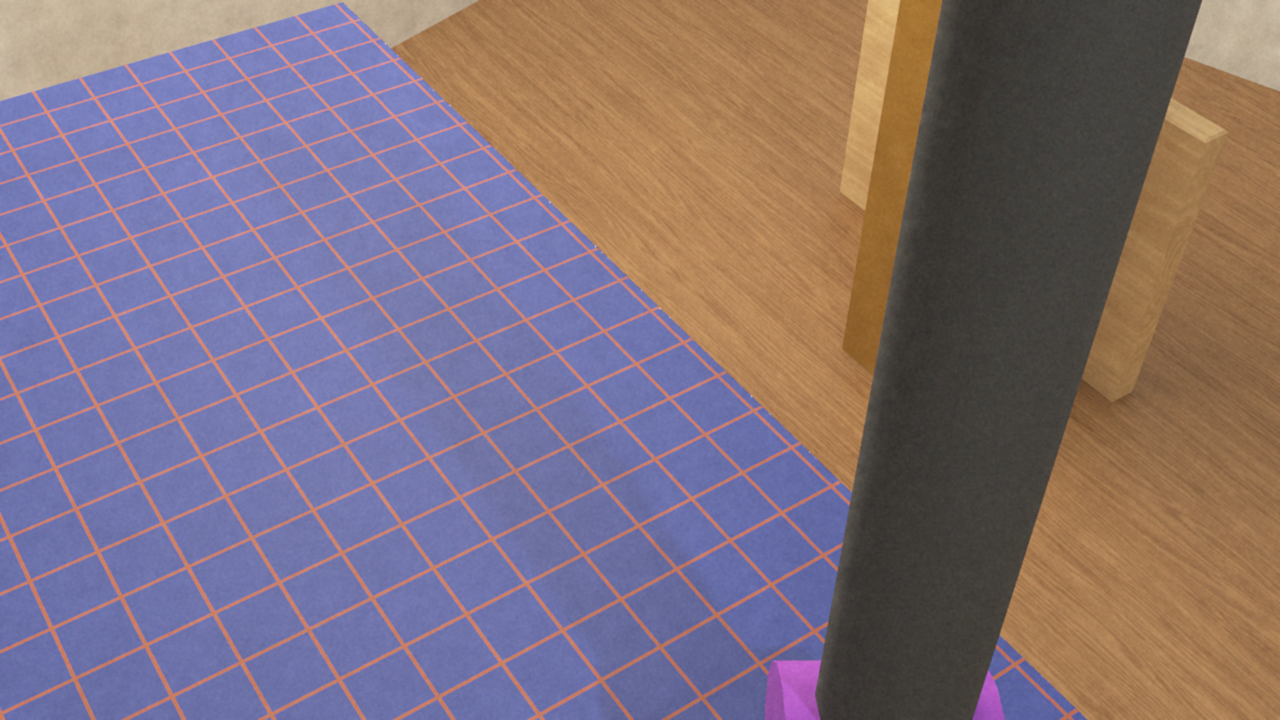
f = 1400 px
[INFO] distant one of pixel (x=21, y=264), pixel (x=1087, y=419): Pixel (x=1087, y=419)
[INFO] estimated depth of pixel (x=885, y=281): 2180 millimetres
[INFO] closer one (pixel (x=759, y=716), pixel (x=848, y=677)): Pixel (x=848, y=677)
